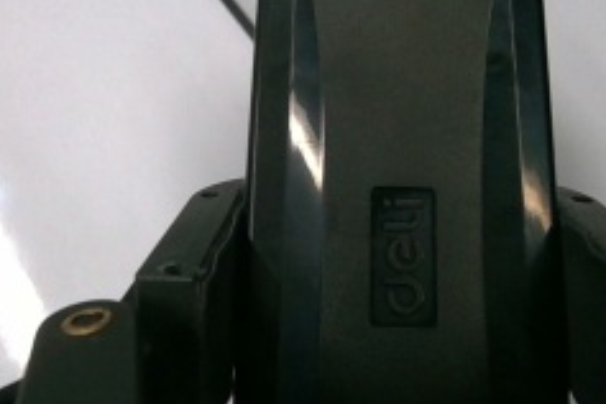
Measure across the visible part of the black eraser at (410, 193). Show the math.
Physical size ≈ 4.2 cm
Opposite edges: (249, 193), (553, 193)
Apparent size = 553 − 249 = 304 px
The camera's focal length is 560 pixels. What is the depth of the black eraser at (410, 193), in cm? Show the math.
Distance = focal length × physical size ÷ apparent size = 560 × 4.2 ÷ 304 = 7.7 cm
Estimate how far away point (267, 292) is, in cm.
7.3
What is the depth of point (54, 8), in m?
0.178
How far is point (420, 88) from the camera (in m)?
0.080
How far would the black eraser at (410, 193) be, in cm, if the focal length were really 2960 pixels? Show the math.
Distance = focal length × physical size ÷ apparent size = 2960 × 4.2 ÷ 304 = 40.9 cm
